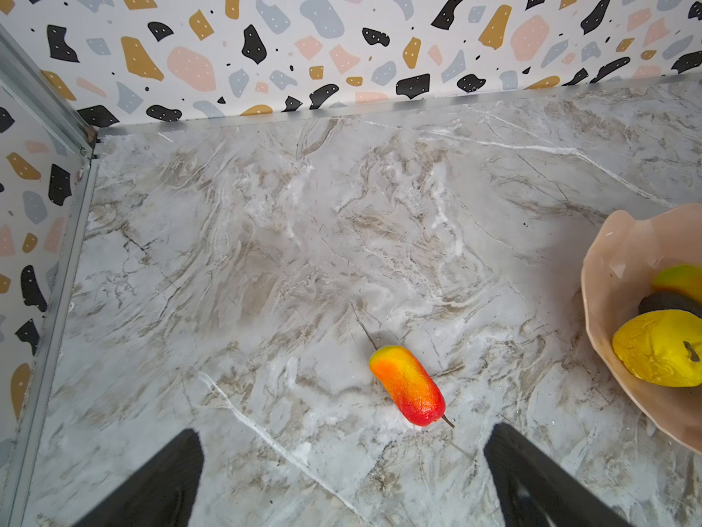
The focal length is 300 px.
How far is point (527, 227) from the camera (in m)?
0.39
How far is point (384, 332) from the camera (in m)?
0.33
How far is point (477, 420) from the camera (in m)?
0.30
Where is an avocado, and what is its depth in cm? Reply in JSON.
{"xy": [660, 301], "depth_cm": 31.4}
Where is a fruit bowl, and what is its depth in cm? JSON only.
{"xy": [637, 247], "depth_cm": 34.1}
